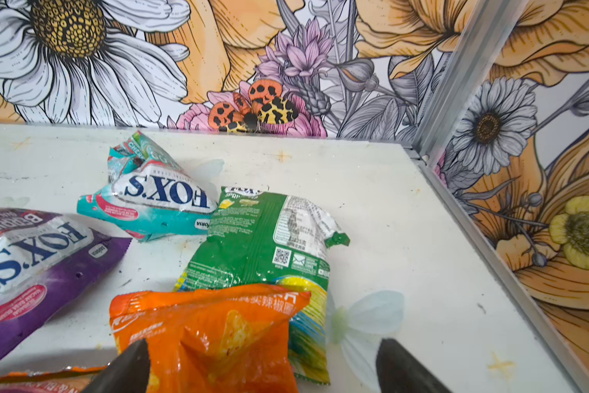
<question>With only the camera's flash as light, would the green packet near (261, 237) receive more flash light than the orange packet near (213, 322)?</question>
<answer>no</answer>
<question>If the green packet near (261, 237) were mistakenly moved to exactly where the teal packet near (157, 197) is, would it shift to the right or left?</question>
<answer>left</answer>
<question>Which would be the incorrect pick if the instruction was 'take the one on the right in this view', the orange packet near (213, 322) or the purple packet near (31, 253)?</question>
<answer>the purple packet</answer>
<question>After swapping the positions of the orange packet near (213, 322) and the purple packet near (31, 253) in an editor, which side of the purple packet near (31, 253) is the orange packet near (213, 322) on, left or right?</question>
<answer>left</answer>
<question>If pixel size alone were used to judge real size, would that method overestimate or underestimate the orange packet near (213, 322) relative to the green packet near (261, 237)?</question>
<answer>overestimate</answer>
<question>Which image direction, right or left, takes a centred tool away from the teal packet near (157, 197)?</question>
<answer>right</answer>
